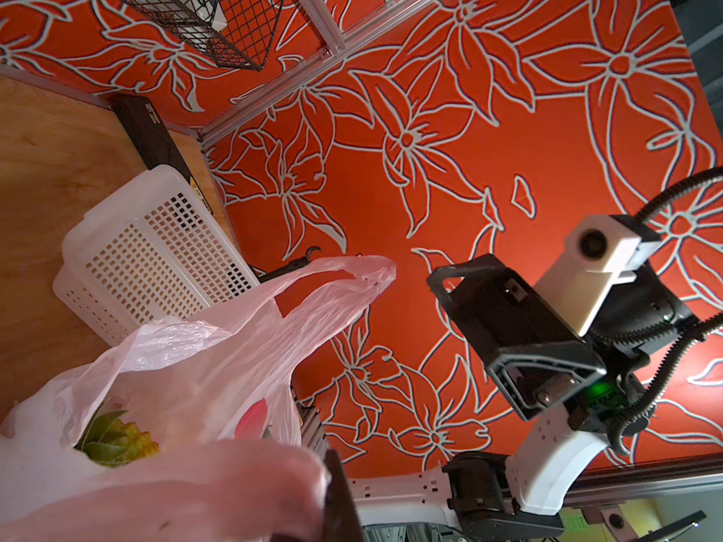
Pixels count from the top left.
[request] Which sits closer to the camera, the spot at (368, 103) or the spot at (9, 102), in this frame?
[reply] The spot at (9, 102)
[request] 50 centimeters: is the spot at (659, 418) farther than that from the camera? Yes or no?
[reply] Yes
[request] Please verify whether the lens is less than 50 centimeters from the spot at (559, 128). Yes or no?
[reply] No
